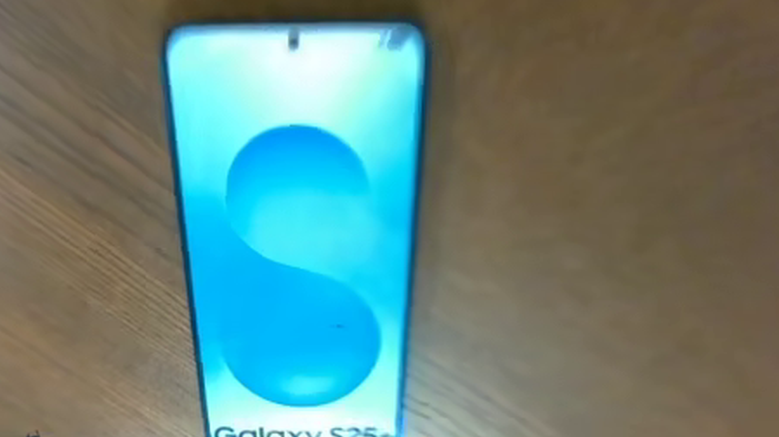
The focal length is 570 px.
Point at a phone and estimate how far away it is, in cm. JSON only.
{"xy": [295, 96], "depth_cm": 16.2}
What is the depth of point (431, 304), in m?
0.206
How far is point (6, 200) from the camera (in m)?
0.187
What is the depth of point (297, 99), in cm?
16.2
